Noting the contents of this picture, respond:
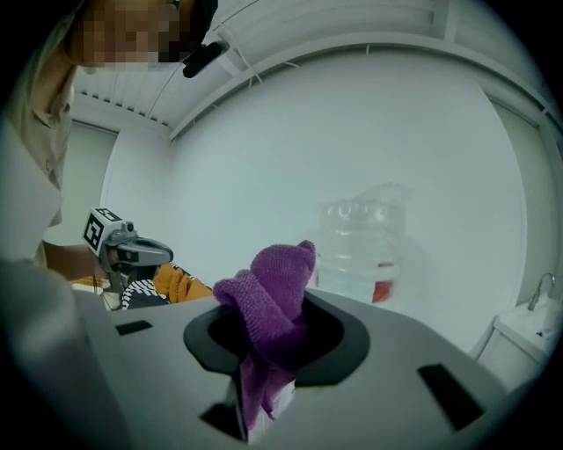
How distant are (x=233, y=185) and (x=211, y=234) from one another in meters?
0.491

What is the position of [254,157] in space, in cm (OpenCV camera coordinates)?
(-21.3, -51.1, 95.9)

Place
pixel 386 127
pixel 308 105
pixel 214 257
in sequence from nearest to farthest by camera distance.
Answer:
pixel 386 127
pixel 308 105
pixel 214 257

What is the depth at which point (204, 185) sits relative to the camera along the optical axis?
4.151 feet

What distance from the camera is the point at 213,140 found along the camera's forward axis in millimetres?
1304

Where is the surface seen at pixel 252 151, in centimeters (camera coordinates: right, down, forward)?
(-23.4, -57.6, 97.4)

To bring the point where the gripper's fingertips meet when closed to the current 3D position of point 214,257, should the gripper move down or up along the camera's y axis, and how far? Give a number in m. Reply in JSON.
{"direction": "down", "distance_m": 0.254}

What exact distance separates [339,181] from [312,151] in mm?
261

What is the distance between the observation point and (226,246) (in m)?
1.017

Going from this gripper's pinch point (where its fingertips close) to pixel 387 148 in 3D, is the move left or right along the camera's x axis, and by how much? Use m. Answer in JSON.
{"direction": "right", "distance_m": 0.567}

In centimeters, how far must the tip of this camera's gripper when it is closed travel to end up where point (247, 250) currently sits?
84.9

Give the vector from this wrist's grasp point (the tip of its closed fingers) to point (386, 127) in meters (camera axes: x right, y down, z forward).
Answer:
(0.599, -0.596, 0.430)

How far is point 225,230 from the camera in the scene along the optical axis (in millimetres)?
1036

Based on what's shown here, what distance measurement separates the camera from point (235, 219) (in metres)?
0.994

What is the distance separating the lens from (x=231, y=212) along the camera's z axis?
40.15 inches

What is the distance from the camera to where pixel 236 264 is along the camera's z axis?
3.121ft

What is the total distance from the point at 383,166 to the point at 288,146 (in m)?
0.589

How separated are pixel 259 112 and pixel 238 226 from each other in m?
1.051

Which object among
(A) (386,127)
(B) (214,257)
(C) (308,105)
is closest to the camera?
(A) (386,127)

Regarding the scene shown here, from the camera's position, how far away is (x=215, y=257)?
107.9cm

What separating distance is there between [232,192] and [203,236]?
0.555 meters

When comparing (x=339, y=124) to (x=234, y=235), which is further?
(x=234, y=235)

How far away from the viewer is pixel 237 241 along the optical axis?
0.961 metres

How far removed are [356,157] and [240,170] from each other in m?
0.848

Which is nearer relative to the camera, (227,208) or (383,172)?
(383,172)

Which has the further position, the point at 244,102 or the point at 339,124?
the point at 244,102

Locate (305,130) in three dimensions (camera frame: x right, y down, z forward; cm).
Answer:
(15.7, -62.1, 77.3)
